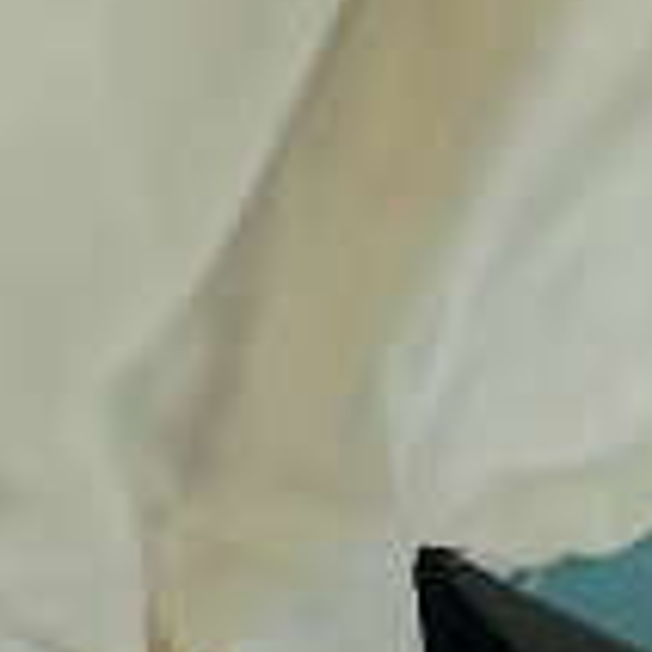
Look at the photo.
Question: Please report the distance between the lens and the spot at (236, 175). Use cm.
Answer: 32.0 centimetres.

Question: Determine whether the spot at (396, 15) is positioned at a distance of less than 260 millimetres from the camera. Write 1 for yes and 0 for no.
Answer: 0

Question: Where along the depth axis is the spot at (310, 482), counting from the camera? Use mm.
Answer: 368 millimetres.

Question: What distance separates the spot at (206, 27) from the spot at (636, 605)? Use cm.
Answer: 27.6 centimetres.

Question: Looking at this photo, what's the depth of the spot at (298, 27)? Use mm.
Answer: 317 millimetres.

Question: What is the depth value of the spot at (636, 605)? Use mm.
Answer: 494 millimetres.

